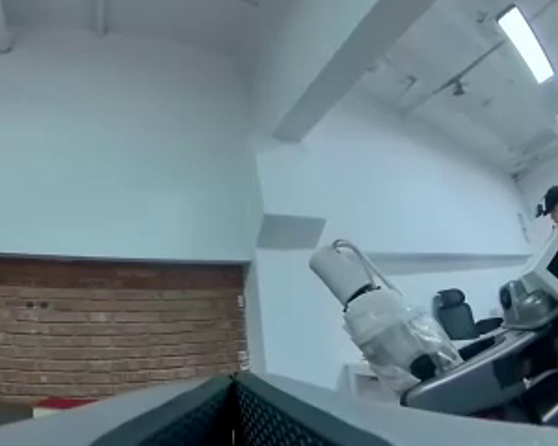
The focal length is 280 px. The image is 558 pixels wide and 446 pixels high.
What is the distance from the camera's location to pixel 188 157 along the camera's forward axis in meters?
1.571

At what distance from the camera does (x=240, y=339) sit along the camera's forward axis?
4.936 feet

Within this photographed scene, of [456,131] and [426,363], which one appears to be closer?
[426,363]

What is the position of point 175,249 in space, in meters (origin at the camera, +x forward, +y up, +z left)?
(1.356, -0.137, 0.520)

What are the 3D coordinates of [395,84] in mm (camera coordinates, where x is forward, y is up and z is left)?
(2591, 1356, -1169)

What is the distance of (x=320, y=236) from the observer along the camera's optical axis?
5.544 feet

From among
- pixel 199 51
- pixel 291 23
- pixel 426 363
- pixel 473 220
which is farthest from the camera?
pixel 473 220

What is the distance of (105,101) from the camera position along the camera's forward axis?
1427mm

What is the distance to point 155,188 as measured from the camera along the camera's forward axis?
1409mm

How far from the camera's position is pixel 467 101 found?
2938 millimetres

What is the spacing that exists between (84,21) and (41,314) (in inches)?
79.15

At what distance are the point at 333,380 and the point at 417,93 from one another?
2.783m

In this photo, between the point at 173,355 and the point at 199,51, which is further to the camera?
the point at 199,51

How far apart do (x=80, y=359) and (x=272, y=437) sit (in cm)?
148.1

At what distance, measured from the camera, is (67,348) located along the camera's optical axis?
1.050 meters

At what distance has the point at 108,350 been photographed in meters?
1.146

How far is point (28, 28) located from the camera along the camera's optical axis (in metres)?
1.312

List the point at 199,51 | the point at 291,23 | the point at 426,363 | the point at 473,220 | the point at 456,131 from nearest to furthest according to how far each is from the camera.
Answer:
the point at 426,363, the point at 291,23, the point at 199,51, the point at 473,220, the point at 456,131

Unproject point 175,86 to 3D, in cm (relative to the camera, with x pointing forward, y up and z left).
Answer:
(171.2, 93.5, 67.3)

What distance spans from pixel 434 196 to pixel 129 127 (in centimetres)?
278.8

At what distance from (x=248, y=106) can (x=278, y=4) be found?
71.9 centimetres

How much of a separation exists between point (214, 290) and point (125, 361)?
1.994 feet
